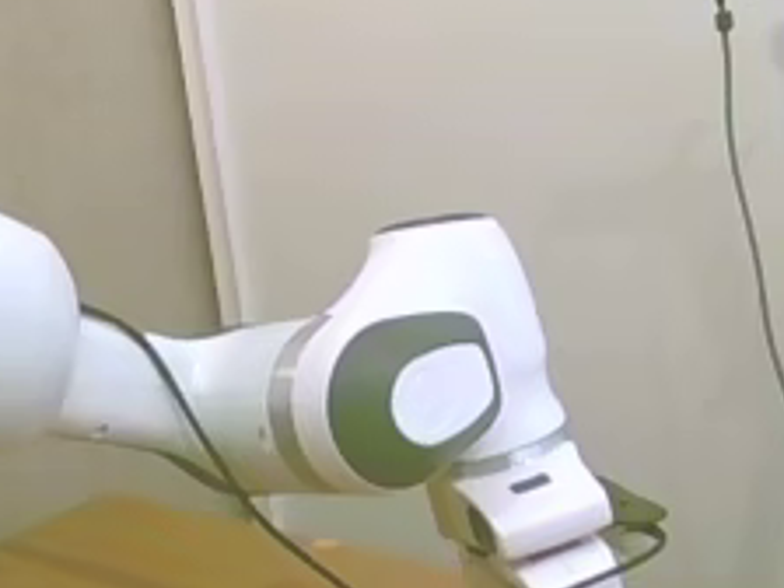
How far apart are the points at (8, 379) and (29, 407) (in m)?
0.020
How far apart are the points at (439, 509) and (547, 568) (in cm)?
8.9
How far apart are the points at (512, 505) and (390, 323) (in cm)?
12.0
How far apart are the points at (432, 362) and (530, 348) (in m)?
0.086
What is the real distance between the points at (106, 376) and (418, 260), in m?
0.172
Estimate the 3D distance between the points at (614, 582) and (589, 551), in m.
0.020
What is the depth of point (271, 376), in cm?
70.1
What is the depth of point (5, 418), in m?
0.546
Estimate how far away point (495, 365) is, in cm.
70.6
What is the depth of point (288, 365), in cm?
69.2
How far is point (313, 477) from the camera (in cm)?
69.9
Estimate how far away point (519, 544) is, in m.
0.695
